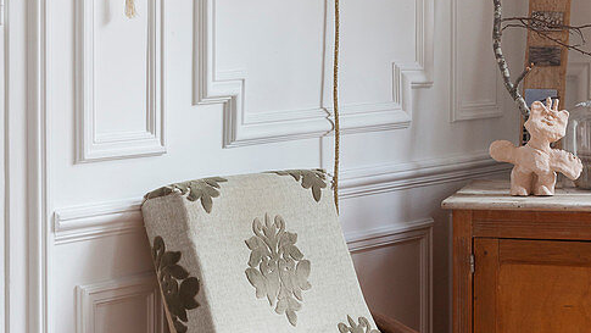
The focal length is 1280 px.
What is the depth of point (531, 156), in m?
3.322
